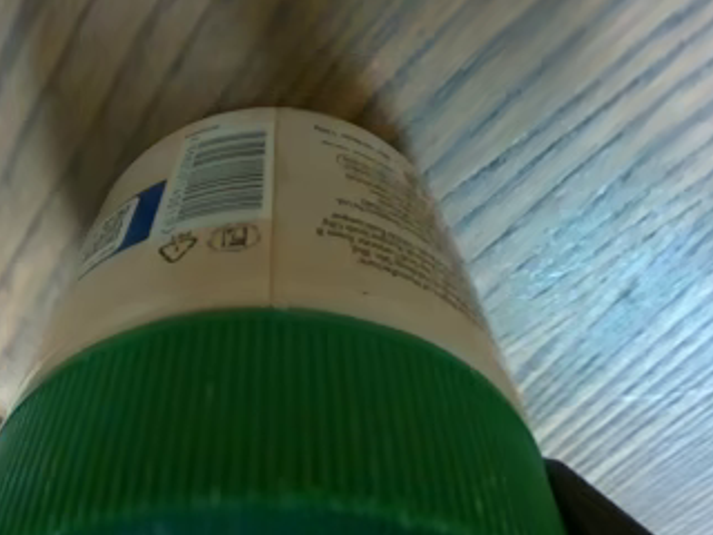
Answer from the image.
If a person carried the barcode label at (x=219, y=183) to the green-lidded jar, would they be moving it farther from the camera or closer to the camera? Closer.
Say whether the green-lidded jar appears up or down from the barcode label in the image. Down.
State which way the barcode label must move sideways for it to be horizontally centred in the photo. Right.
